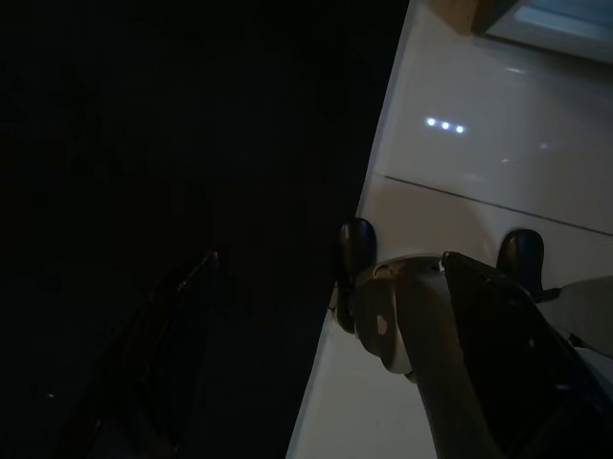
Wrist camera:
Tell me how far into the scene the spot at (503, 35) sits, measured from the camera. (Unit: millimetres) approx. 583 millimetres
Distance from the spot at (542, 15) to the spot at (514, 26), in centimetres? approx. 3.9 centimetres
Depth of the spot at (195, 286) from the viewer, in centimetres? approx. 8.7 centimetres
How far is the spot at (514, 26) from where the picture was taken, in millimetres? approx. 549 millimetres
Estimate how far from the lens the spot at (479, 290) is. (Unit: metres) approx. 0.089 metres
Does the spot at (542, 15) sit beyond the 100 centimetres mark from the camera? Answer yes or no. no
